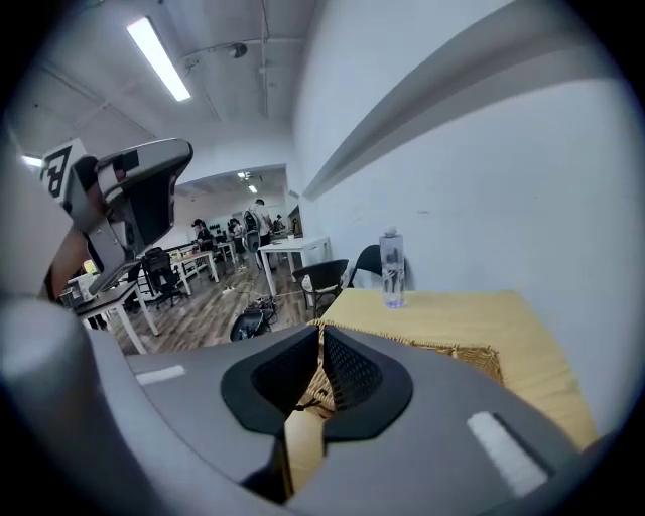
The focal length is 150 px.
- From this vantage point, how far off is point column 267, row 128? (Unit: m) A rough figure will do. Format: JSON
- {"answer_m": 2.2}
- how far away is point column 332, row 179 from the camera in this shot
(Unit: m) A rough figure will do. Format: JSON
- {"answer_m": 1.5}
- Could you tell me how far apart point column 385, row 293 and point column 349, row 117 really are? (Unit: m) A rough figure will do. Format: JSON
- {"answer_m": 0.9}
- Give me the direct distance from point column 267, row 128 to point column 258, row 157. (Unit: m) A rough figure will do. Format: JSON
- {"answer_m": 0.6}
- Which of these is closer to the viewer: point column 349, row 117 or point column 385, row 293? Format: JSON
- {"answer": "point column 385, row 293"}
